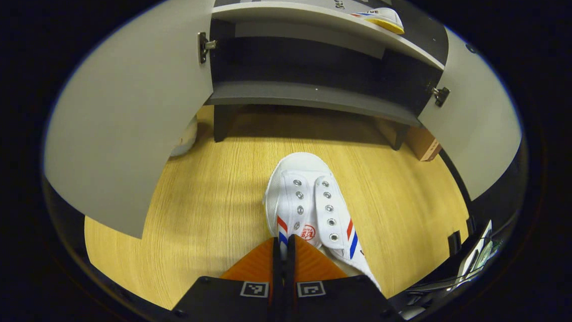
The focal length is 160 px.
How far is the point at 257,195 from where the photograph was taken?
10.07 inches

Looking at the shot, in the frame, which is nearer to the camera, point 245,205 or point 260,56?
point 245,205

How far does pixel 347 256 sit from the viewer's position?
0.103 meters

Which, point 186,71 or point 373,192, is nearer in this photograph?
point 186,71

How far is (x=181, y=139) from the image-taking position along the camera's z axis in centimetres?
26.6

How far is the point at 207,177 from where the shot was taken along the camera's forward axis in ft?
0.870

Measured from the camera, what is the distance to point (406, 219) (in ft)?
0.813

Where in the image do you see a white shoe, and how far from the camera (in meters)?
[309,201], 0.153 meters

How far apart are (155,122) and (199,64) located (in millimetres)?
122

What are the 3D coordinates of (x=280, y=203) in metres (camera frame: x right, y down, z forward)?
(-0.005, 0.045, 0.146)

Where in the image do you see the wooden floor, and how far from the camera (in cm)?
[203, 211], 22.2 cm

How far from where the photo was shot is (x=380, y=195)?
0.932 ft

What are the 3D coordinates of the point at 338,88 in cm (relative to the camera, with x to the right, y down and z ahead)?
(11.5, -18.0, 30.5)

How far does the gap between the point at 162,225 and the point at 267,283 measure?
0.241 meters

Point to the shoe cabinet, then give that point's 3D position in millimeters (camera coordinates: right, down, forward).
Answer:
(313, 98), at (46, -120, 249)

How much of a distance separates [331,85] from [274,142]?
0.644 ft

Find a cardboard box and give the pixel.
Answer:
(424, 143)

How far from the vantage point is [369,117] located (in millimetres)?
488

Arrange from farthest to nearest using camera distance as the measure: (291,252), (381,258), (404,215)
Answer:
(404,215), (381,258), (291,252)

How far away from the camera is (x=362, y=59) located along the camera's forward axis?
382 mm

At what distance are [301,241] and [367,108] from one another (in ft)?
0.921
